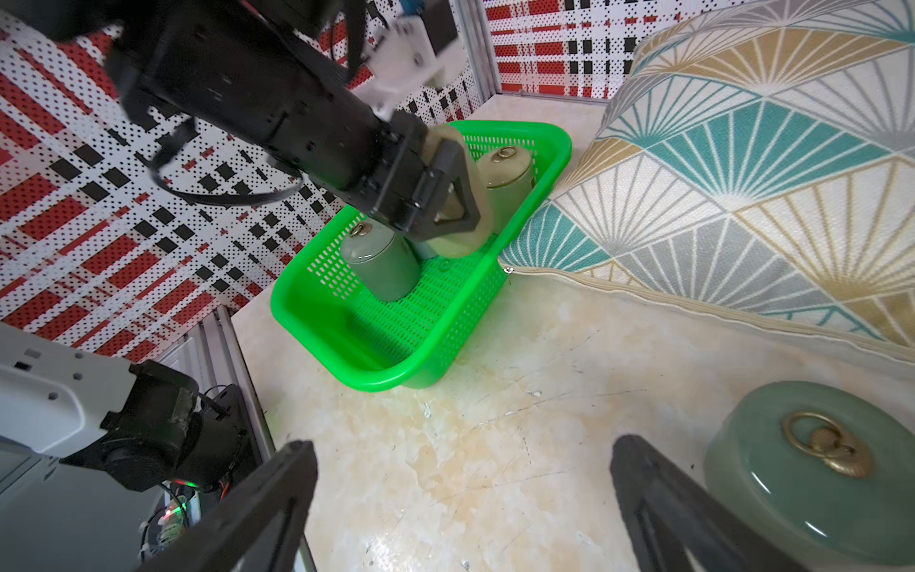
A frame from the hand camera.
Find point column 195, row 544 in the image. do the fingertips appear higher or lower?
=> Higher
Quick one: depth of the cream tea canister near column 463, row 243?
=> 11.4 inches
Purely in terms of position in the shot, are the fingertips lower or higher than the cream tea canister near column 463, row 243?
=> Lower
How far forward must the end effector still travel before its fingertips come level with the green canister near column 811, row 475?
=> 1.6 inches
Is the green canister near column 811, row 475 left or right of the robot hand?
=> Right
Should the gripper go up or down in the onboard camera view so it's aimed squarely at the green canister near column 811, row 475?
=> Down
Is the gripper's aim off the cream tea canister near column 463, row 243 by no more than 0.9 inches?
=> Yes
